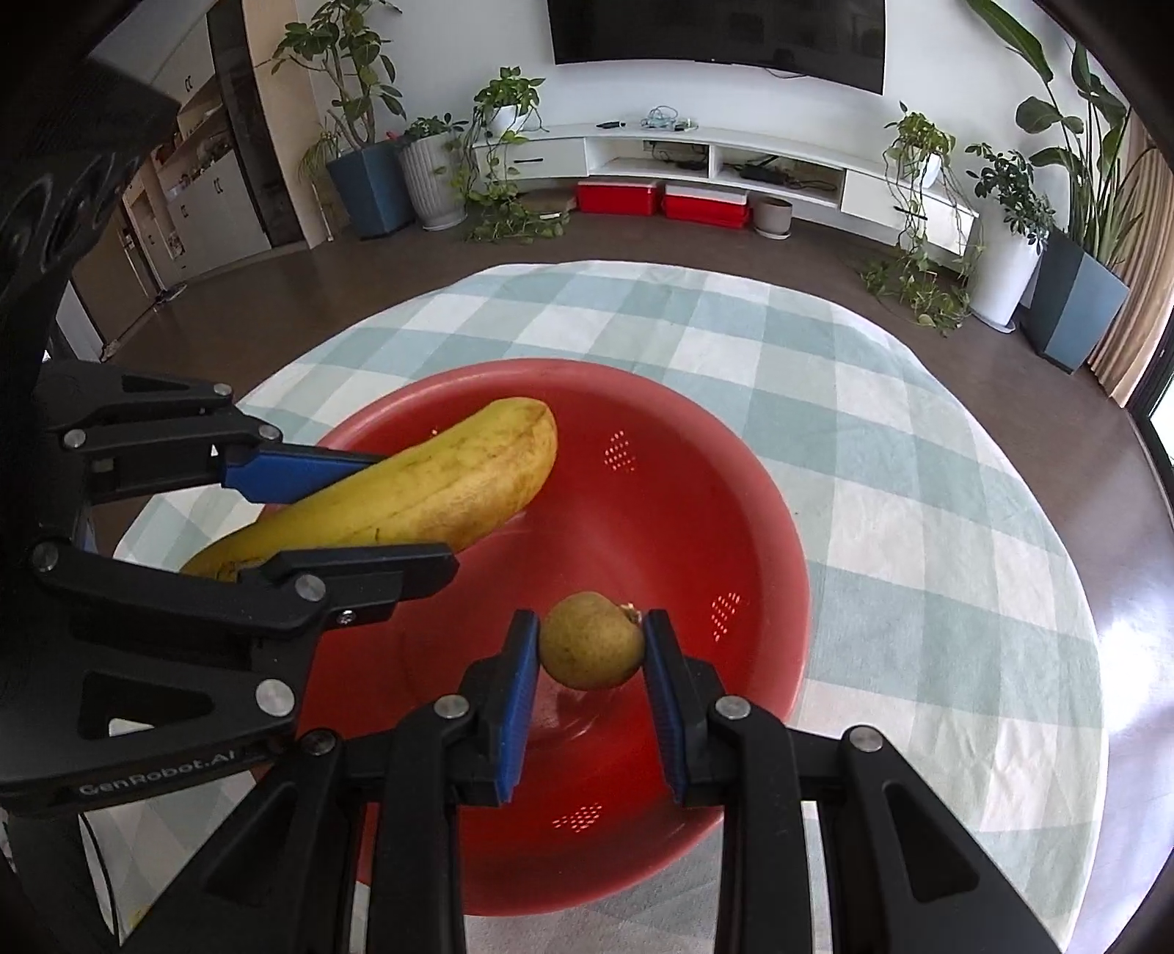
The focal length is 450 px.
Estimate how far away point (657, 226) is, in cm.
156.2
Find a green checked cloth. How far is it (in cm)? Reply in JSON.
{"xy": [952, 627], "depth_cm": 15.1}
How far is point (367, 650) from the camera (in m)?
0.164
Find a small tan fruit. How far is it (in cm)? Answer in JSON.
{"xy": [588, 641], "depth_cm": 10.7}
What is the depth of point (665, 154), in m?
1.480
